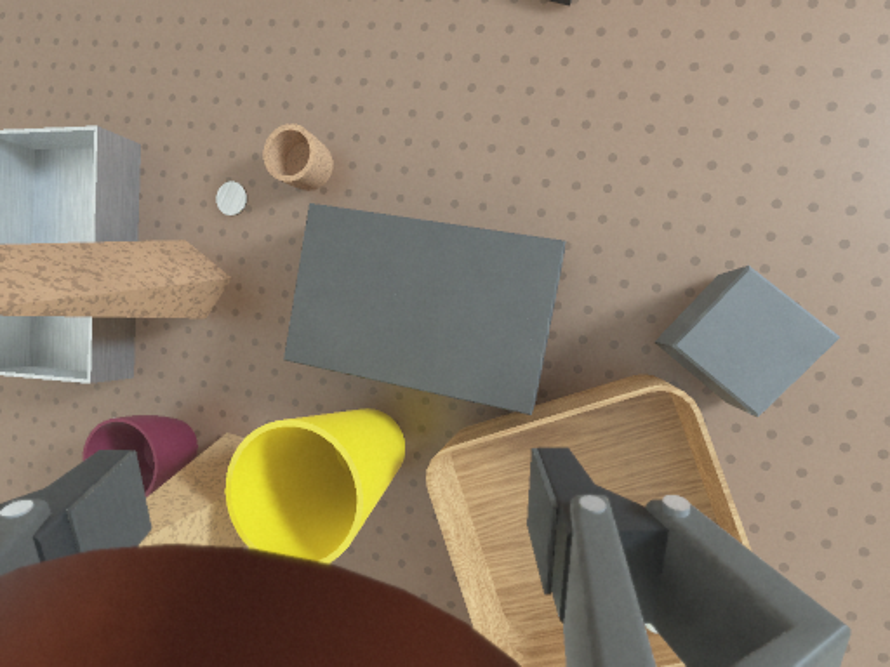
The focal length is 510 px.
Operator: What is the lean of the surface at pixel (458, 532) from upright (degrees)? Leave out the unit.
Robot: 0
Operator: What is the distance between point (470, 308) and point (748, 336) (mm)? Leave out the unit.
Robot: 134
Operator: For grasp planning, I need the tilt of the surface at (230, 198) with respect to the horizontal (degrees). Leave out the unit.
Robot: 0
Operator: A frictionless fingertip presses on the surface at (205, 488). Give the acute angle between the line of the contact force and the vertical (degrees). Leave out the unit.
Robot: 90
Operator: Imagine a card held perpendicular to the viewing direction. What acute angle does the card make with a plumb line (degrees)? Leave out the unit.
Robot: 77
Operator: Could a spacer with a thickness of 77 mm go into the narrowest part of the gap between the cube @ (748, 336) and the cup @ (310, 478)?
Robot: yes
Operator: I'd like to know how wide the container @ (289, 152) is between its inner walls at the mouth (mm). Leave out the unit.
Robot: 28
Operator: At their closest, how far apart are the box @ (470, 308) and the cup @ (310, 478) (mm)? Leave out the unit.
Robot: 21
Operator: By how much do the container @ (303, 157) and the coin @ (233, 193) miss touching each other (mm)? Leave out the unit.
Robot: 33
